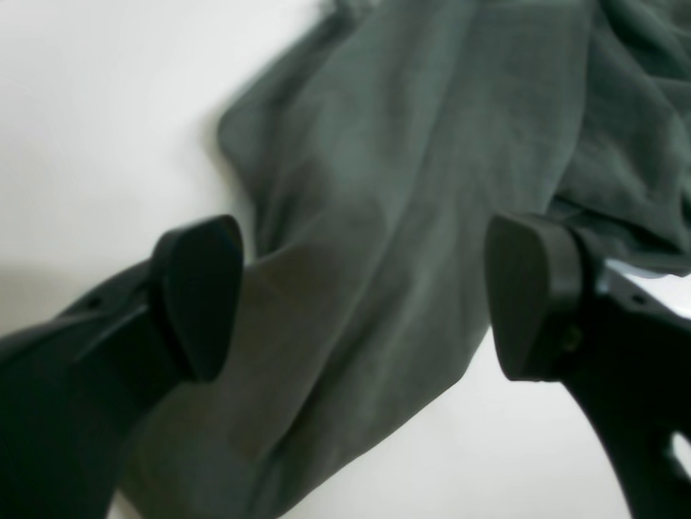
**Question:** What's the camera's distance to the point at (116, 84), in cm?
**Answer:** 23.7 centimeters

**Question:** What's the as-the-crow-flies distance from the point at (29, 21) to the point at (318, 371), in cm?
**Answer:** 26.6 centimeters

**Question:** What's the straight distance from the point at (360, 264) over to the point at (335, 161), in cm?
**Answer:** 5.4 centimeters

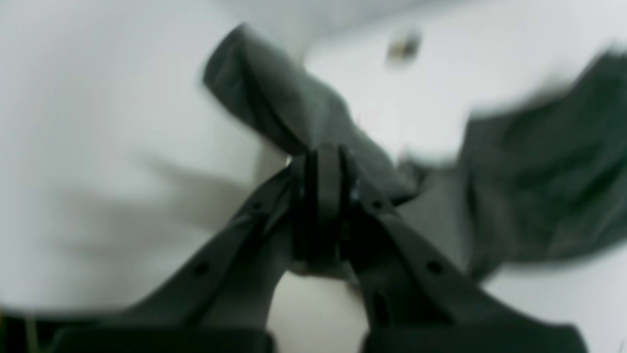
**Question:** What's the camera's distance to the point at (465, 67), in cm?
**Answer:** 40.7 centimeters

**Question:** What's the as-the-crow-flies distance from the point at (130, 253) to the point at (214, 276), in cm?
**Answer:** 50.6 centimeters

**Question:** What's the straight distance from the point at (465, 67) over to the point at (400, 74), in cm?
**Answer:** 10.1 centimeters

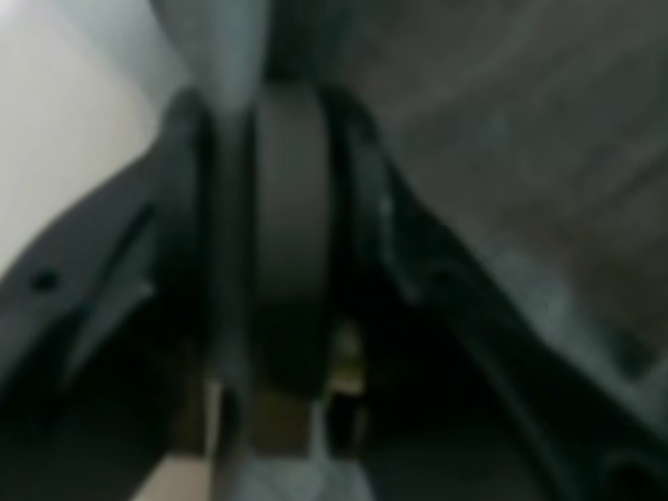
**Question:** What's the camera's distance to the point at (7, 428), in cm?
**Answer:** 6.7 centimeters

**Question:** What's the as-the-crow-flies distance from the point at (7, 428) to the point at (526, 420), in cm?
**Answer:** 4.1 centimeters

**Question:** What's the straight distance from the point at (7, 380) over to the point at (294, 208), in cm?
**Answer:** 3.6 centimeters

